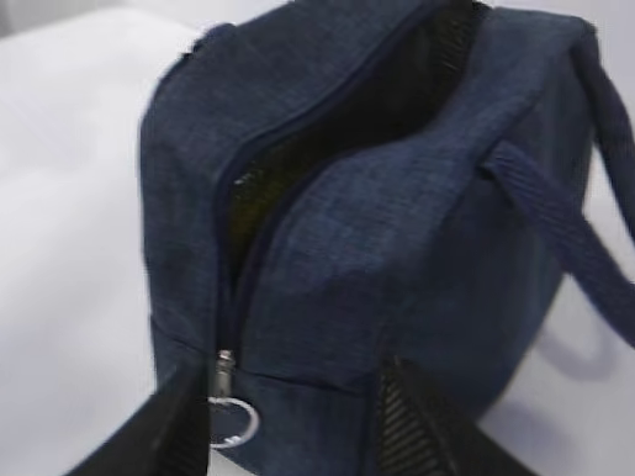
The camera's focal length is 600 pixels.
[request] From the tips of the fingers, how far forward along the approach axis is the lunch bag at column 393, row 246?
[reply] About 7.2 cm.
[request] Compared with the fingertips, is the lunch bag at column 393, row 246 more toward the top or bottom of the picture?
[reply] Top.
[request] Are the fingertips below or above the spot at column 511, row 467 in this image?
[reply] Above.
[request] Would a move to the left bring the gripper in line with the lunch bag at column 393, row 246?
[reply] No.
